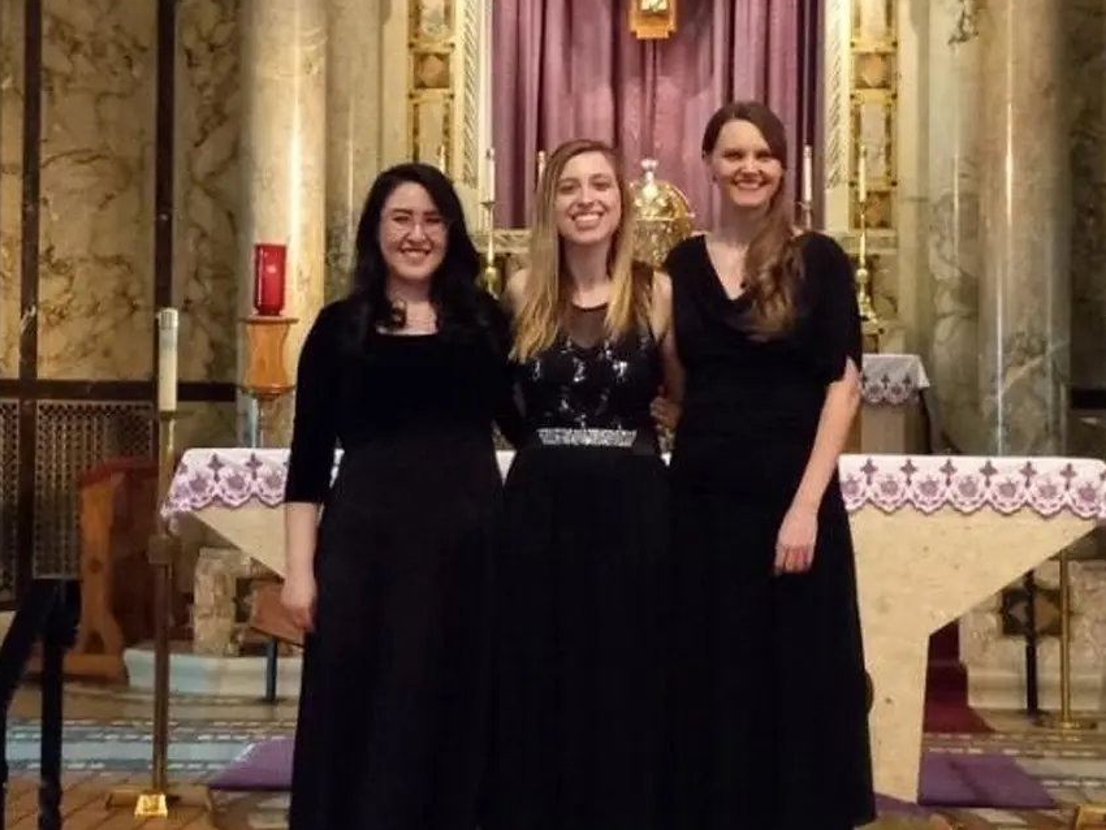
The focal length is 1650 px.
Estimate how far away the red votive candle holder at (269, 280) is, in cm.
662.5
